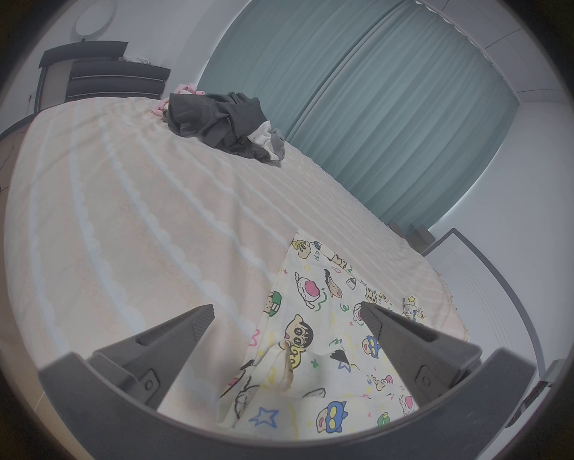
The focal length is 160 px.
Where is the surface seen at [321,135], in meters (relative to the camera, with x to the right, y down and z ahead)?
(0.335, -0.895, 1.314)

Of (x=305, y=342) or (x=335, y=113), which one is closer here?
(x=305, y=342)

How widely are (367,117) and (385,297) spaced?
4.887 feet

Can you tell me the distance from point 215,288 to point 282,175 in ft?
1.511

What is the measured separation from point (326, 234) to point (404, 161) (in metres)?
1.402

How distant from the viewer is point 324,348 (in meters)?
0.158

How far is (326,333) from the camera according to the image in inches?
6.93

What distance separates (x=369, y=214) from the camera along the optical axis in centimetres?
104.0

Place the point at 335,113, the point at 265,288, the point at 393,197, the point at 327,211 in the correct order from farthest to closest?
the point at 393,197
the point at 335,113
the point at 327,211
the point at 265,288

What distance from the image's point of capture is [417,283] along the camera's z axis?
563 mm

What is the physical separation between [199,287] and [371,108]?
1.689 m

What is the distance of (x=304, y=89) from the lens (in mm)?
1159

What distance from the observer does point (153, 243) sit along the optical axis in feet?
0.465

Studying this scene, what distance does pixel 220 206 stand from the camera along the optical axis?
246 mm

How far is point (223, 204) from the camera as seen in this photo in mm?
251

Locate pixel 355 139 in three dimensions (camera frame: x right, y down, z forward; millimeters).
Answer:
(638, -829, 1229)

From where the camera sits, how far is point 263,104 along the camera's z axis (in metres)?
1.329

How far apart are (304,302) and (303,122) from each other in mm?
1588

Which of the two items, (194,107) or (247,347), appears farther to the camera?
(194,107)

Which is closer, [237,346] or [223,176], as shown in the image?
[237,346]

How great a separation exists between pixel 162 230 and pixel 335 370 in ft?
0.795

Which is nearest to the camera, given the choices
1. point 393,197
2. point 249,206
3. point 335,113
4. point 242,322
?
point 242,322

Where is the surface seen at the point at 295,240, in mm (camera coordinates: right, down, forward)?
(18, 20, 290)
